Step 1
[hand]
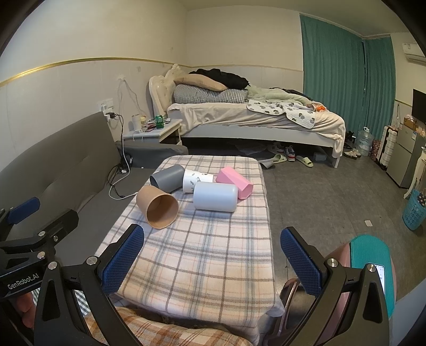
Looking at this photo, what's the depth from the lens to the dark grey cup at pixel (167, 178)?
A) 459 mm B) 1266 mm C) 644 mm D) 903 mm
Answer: A) 459 mm
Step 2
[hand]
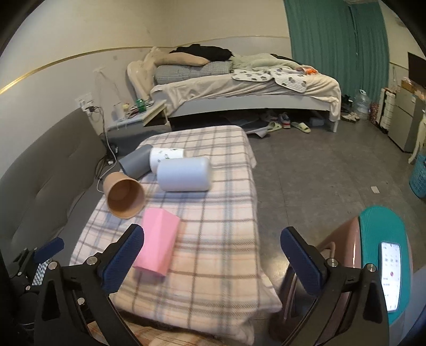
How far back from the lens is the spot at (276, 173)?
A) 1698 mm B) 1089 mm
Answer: B) 1089 mm
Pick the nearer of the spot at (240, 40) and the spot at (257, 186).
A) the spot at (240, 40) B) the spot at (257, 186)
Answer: B) the spot at (257, 186)
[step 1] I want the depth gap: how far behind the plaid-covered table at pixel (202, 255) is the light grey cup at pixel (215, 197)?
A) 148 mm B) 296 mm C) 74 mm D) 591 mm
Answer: C) 74 mm
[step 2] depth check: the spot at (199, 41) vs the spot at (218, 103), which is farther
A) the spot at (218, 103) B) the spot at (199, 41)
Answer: B) the spot at (199, 41)
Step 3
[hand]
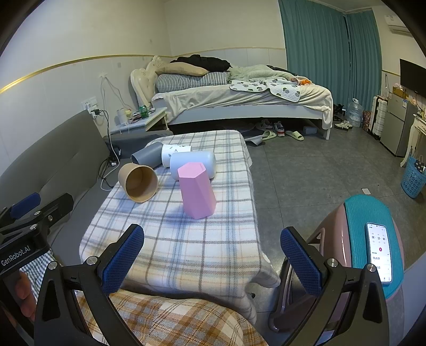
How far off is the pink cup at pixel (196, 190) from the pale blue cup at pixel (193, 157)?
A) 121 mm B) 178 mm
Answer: A) 121 mm
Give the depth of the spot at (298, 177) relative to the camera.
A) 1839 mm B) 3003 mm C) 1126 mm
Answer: C) 1126 mm
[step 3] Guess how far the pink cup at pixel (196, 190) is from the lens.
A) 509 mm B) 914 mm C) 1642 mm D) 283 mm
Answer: D) 283 mm
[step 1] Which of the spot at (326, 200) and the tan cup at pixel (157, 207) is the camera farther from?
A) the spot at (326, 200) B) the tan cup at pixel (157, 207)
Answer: A) the spot at (326, 200)
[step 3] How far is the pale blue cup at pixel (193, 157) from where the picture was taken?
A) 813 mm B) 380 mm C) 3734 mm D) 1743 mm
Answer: B) 380 mm
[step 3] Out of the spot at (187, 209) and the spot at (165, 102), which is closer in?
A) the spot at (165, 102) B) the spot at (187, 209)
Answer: B) the spot at (187, 209)
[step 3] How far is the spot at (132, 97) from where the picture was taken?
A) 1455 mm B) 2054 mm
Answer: A) 1455 mm
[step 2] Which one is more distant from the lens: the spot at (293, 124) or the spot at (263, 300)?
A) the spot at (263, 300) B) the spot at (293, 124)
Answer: B) the spot at (293, 124)
